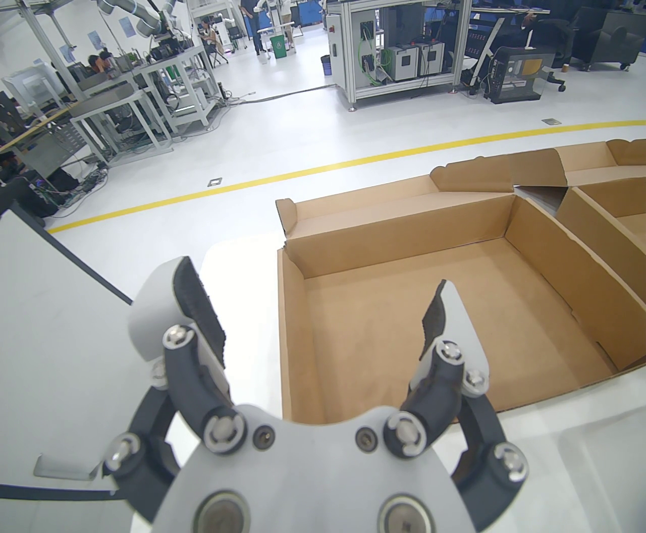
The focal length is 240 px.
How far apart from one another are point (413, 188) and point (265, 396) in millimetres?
485

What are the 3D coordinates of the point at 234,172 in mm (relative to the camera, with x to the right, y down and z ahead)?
(-760, -919, 2263)

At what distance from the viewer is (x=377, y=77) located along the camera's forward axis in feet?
8.502

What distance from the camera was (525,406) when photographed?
0.209 meters

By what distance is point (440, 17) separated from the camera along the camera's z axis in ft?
8.899

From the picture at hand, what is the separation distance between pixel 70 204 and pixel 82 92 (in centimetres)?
172.4

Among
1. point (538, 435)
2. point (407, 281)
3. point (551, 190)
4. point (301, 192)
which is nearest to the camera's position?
point (538, 435)

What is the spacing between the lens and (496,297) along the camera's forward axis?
0.918 ft

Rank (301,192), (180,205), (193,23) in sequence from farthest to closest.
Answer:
(193,23) → (180,205) → (301,192)

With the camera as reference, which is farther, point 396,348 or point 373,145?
point 373,145

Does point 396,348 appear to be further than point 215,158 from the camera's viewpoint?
No

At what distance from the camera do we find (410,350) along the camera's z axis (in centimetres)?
26.1

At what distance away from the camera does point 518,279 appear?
0.946 ft

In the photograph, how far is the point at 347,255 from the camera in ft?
1.096

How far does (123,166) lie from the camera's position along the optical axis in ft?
9.891

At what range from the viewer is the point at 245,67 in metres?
4.885

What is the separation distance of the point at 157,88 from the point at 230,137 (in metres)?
1.245

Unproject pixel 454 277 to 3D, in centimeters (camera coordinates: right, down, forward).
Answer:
(18.0, 0.9, 30.8)

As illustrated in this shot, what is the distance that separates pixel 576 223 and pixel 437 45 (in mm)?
3217

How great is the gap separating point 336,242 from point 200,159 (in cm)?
290.3

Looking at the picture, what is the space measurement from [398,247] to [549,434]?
9.57 inches

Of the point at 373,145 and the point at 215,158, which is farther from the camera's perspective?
the point at 215,158

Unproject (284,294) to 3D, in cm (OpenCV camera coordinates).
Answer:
(-3.2, 2.6, 25.9)
